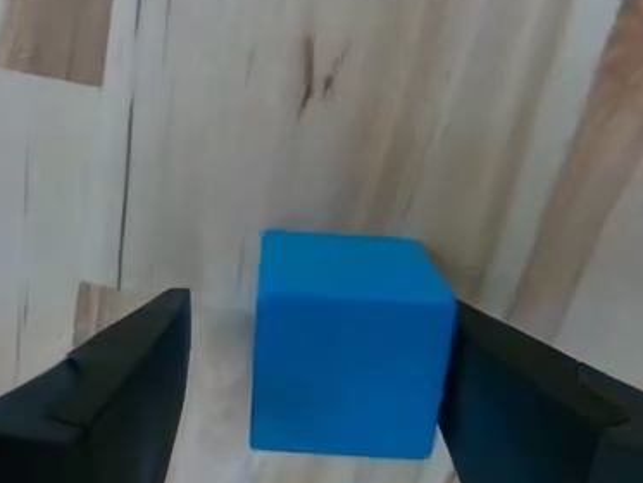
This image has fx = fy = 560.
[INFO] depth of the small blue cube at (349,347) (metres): 0.089
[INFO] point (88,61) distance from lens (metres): 0.098
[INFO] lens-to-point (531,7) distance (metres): 0.101
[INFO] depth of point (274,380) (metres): 0.090
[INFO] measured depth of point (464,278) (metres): 0.118
